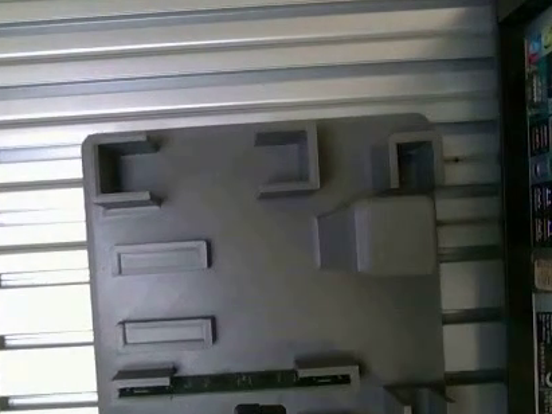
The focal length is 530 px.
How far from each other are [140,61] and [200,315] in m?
0.166

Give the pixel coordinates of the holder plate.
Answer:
[262, 293]

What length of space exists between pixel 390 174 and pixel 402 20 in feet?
0.373

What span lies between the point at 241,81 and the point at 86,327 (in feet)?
0.606

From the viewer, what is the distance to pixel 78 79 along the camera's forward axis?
13.24 inches

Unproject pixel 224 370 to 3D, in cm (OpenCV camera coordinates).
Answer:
(-3.1, 10.1, 31.8)

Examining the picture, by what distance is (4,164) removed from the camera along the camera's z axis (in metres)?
0.327

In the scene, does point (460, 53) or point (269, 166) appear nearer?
point (269, 166)

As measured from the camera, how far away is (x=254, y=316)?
0.323 metres

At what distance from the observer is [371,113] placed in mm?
347

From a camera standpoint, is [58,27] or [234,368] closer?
[234,368]

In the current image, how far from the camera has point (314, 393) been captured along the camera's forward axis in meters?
0.321

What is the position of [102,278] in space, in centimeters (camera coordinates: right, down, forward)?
(-10.7, 4.4, 31.6)

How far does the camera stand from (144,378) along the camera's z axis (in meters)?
0.294

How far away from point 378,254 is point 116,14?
247mm

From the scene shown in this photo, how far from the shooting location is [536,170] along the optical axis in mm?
326

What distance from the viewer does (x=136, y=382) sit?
11.48 inches

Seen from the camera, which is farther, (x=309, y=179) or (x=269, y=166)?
(x=269, y=166)
